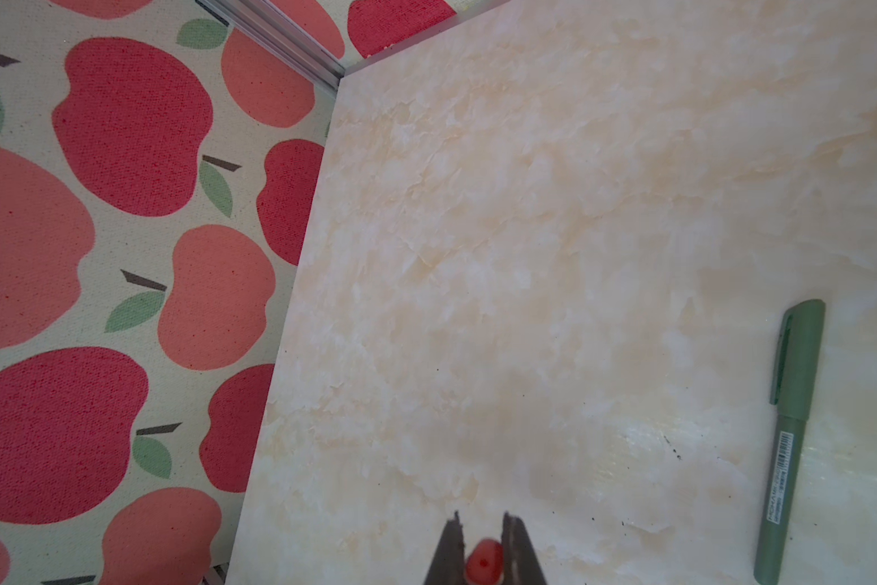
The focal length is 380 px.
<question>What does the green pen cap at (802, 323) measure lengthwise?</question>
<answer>I'd guess 5.7 cm.</answer>
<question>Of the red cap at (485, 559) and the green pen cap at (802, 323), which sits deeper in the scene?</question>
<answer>The green pen cap, I'd say.</answer>
